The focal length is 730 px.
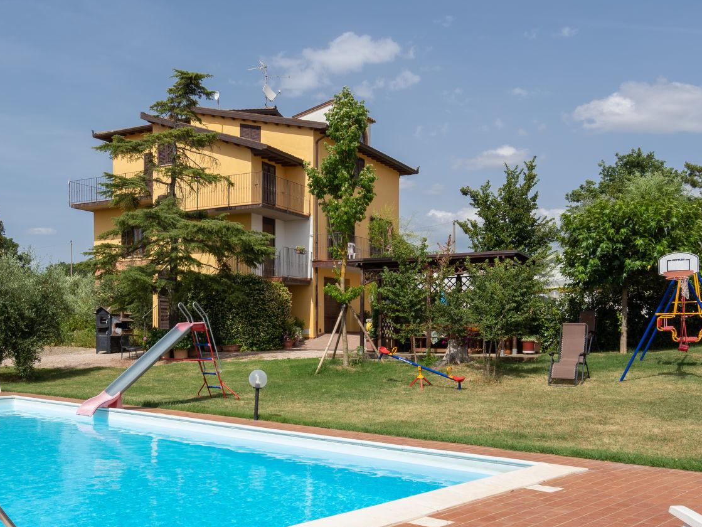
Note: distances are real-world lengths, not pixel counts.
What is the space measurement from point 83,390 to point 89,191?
16736mm

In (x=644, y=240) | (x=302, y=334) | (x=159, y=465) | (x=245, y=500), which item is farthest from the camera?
(x=302, y=334)

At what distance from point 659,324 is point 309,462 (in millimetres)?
14120

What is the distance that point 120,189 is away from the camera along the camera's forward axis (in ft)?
79.9

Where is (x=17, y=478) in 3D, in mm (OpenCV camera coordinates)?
(-4522, 2901, 9184)

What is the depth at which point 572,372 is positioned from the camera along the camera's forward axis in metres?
17.1

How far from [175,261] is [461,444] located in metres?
15.1

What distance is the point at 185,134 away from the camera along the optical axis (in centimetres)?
2445

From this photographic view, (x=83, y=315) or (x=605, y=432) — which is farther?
(x=83, y=315)

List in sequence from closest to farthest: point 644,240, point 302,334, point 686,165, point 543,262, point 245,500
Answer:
point 245,500
point 543,262
point 644,240
point 302,334
point 686,165

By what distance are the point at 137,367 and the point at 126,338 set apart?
1214 centimetres

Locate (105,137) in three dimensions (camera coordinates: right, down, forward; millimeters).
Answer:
(-10530, -5383, 30869)

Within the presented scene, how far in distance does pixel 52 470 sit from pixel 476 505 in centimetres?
619

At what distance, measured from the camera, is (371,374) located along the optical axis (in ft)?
62.1

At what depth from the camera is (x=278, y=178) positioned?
103 ft

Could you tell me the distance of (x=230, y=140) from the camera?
93.6 ft

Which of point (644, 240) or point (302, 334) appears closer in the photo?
point (644, 240)

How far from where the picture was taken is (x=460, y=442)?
10.2 m

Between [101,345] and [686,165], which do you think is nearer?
[101,345]

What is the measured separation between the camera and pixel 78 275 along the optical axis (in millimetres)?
36156

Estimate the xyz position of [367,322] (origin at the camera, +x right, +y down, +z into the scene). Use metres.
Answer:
(0.50, 1.98, 24.50)

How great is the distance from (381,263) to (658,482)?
16.3 metres

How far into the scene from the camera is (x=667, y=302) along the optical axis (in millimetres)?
21246
